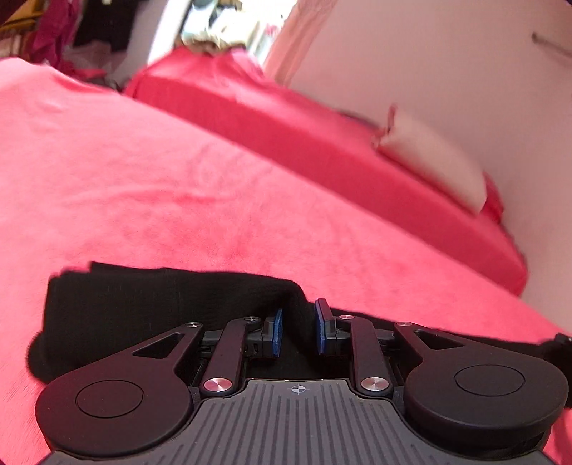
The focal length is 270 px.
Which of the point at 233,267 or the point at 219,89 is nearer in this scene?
the point at 233,267

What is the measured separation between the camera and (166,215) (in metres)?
0.235

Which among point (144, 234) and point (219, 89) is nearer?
point (144, 234)

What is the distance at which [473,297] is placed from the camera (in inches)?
14.56

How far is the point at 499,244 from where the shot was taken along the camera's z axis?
859 mm

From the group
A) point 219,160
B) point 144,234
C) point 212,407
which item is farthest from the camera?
point 219,160

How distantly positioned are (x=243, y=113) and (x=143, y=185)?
579 mm

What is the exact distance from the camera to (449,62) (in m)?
0.991

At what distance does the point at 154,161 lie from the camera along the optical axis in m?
0.279

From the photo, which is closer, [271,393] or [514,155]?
[271,393]

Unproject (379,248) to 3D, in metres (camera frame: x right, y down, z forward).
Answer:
(0.113, 0.009, 0.351)

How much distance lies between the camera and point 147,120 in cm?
33.7

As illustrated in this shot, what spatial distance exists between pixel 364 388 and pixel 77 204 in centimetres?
27.4

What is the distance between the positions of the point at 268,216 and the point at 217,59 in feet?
2.709

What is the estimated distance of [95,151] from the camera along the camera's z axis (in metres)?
0.247

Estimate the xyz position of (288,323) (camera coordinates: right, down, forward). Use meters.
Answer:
(-0.004, 0.045, 0.144)

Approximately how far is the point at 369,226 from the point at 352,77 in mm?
1160

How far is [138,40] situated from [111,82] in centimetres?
35.7

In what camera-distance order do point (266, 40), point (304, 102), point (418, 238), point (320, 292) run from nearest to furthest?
point (320, 292) → point (418, 238) → point (304, 102) → point (266, 40)

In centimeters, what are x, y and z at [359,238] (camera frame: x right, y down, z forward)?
(8.3, -0.5, 34.9)

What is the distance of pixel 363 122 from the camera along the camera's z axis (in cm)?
124.6

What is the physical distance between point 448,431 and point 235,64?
1.086 m

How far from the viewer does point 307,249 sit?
0.953 ft
